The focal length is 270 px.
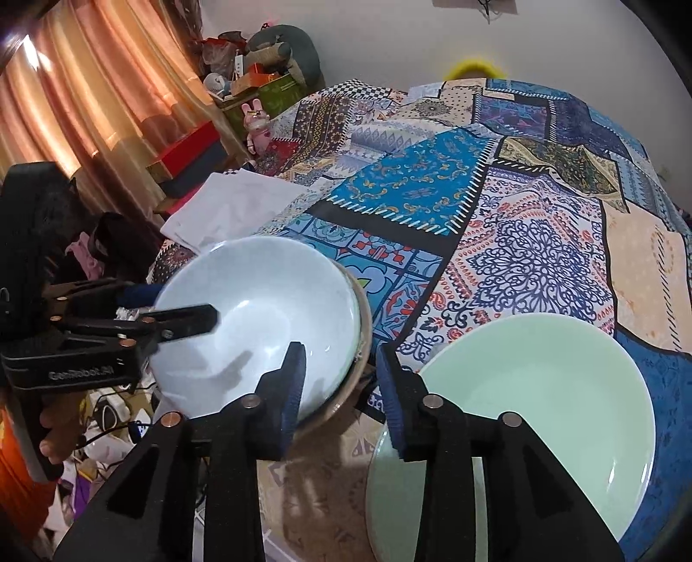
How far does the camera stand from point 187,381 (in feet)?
0.466

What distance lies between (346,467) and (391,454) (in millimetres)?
41

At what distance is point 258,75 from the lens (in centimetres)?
102.0

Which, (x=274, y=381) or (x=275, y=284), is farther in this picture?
(x=275, y=284)

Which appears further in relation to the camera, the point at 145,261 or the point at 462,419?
the point at 145,261

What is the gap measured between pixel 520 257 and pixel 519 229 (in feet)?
0.123

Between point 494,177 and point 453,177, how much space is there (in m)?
0.053

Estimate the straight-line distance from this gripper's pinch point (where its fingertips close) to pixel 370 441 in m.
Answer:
0.062

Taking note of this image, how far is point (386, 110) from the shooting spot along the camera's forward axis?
631 mm

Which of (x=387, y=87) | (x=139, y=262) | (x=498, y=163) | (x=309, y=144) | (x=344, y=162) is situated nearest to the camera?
(x=498, y=163)

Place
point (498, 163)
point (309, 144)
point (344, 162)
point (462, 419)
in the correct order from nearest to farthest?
point (462, 419), point (498, 163), point (344, 162), point (309, 144)

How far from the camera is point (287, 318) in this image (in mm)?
181

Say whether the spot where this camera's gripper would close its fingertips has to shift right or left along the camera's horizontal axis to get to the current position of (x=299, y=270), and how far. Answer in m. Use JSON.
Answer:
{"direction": "left", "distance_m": 0.028}

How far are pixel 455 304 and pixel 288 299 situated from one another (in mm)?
123

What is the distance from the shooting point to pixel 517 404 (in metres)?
0.118

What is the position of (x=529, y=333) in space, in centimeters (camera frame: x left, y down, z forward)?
(-11.5, 2.7, 12.9)

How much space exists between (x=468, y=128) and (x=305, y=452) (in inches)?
18.83

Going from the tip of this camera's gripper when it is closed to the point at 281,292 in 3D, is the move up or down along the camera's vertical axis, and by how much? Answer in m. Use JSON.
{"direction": "up", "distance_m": 0.033}

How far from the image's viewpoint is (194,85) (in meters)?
1.063

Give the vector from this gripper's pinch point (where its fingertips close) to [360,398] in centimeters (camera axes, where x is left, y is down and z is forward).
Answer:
(-1.4, 3.8, 3.8)

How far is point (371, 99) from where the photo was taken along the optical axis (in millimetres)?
681

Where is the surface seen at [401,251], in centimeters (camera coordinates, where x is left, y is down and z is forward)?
(-5.8, -3.3, 24.1)

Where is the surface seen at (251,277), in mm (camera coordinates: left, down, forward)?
(65, -8, 194)

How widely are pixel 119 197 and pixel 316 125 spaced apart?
3.755 ft

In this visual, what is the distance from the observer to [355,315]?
148 millimetres

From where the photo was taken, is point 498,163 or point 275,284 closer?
point 275,284

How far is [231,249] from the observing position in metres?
0.189
